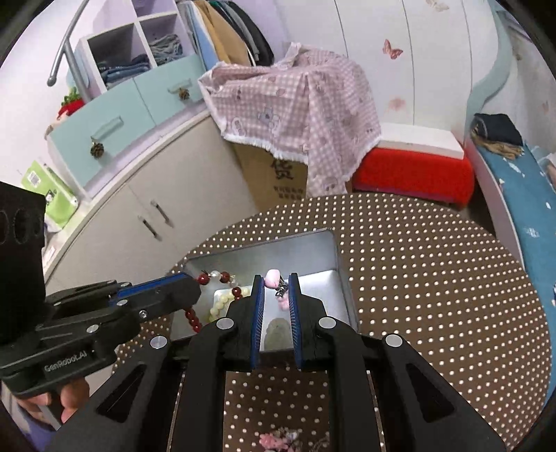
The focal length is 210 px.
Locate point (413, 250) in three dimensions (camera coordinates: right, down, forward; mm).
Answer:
(157, 20, 204)

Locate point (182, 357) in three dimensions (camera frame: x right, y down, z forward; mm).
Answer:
(-33, 46, 64)

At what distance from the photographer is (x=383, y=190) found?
1.11 m

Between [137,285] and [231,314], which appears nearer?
[231,314]

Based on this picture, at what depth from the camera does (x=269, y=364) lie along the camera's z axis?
16.8 cm

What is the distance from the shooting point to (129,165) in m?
0.59

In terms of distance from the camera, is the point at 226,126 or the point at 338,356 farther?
the point at 226,126

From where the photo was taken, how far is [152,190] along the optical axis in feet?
2.09

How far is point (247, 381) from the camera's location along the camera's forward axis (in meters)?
0.16

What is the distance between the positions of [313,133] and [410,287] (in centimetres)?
57.2

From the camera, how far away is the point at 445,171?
838 mm

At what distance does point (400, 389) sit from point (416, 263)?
0.19 meters

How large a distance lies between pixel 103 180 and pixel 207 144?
0.45m

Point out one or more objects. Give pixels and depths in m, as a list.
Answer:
- cabinet [156,208]: 0.660 m
- red stool [410,173]: 0.960 m

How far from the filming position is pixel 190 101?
30.30 inches

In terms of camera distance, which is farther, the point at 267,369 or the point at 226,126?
the point at 226,126

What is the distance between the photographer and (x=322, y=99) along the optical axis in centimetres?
59.6

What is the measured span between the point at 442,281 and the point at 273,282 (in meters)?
0.18
